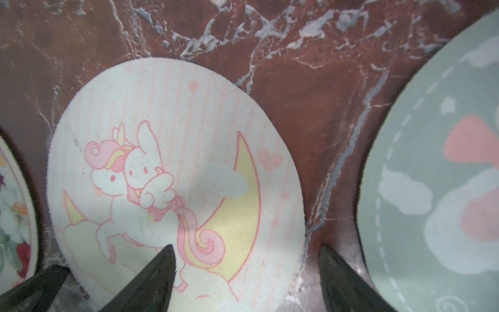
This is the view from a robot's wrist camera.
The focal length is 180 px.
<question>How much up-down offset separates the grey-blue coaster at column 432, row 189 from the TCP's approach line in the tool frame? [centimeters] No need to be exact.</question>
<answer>Up: 4 cm.</answer>
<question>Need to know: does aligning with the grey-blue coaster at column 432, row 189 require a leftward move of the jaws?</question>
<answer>No.</answer>
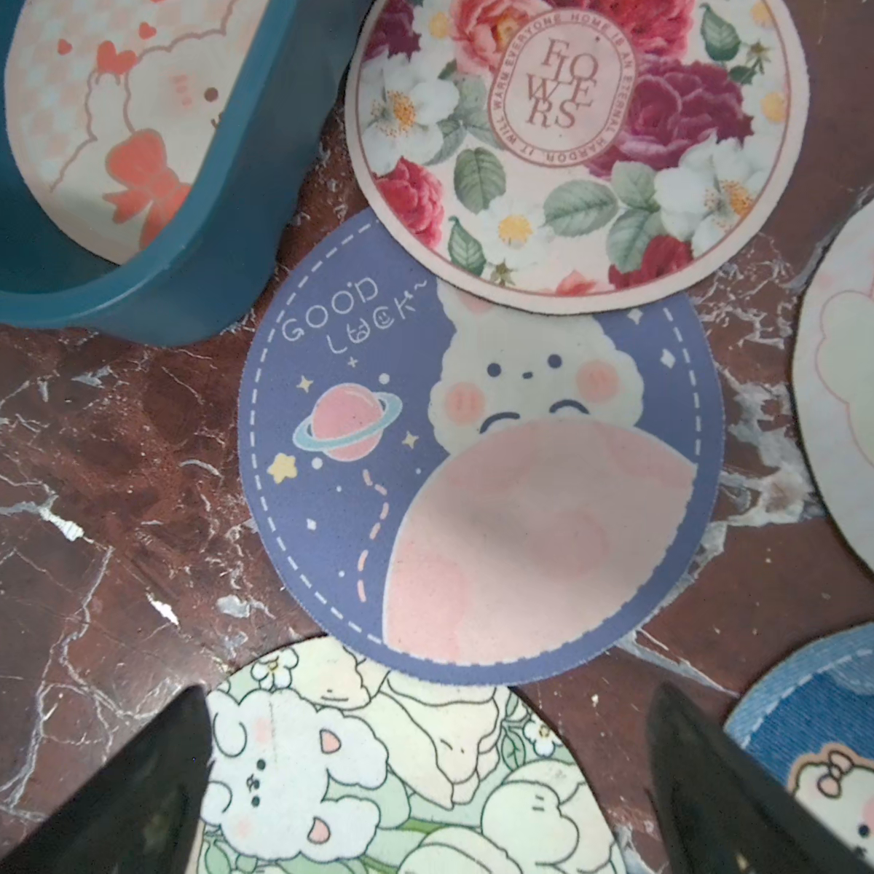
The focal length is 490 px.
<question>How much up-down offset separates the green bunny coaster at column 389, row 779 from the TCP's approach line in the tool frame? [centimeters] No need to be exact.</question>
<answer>Down: 9 cm.</answer>
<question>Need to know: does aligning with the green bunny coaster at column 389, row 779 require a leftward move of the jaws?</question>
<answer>Yes.</answer>
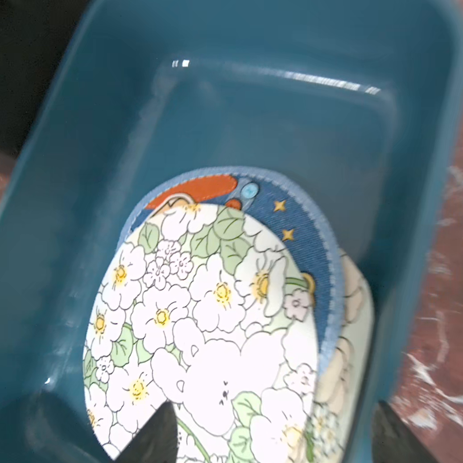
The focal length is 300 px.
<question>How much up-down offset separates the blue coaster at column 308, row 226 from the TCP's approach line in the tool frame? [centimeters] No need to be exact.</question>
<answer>Up: 1 cm.</answer>
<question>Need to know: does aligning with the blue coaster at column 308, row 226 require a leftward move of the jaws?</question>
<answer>No.</answer>
